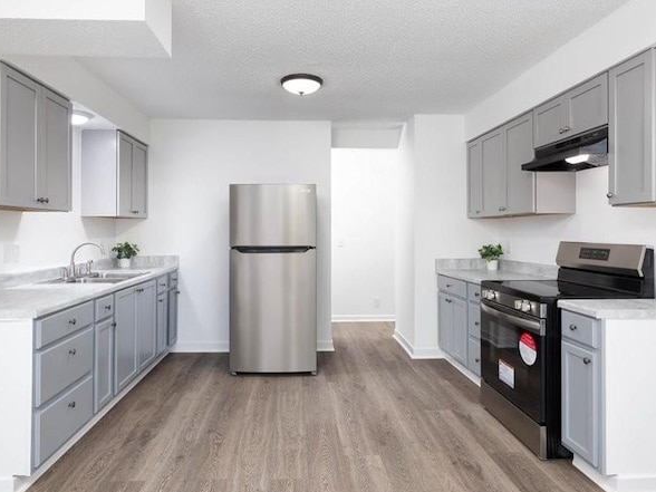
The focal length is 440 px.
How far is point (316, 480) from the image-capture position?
2197mm

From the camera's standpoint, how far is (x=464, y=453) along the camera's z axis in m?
2.46

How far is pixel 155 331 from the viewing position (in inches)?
150

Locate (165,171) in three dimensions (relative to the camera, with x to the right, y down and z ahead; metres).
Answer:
(-1.68, -0.77, 4.49)

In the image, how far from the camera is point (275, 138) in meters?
4.54

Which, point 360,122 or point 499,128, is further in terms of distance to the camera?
point 360,122

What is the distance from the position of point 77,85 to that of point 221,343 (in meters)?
2.70

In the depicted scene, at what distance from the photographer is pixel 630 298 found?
240 cm

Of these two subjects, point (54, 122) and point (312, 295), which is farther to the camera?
point (312, 295)

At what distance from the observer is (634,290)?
8.06ft

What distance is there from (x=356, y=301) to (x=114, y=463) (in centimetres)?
422

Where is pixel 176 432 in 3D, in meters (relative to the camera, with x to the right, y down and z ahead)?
(-0.94, 1.16, 2.71)

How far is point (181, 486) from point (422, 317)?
9.18 ft

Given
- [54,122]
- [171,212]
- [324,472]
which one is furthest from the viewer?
[171,212]

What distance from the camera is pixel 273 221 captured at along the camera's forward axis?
377 cm

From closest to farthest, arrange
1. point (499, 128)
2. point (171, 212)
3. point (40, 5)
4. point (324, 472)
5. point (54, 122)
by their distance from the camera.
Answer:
point (40, 5) < point (324, 472) < point (54, 122) < point (499, 128) < point (171, 212)

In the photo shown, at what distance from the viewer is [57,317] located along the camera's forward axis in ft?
7.30

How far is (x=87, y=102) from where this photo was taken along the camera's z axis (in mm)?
3078

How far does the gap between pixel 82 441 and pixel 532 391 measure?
8.61 feet

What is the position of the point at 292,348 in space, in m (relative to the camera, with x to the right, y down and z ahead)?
(-0.31, 0.89, 3.79)

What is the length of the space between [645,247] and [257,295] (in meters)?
2.77

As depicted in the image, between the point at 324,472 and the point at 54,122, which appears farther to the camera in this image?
the point at 54,122

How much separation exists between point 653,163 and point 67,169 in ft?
11.1
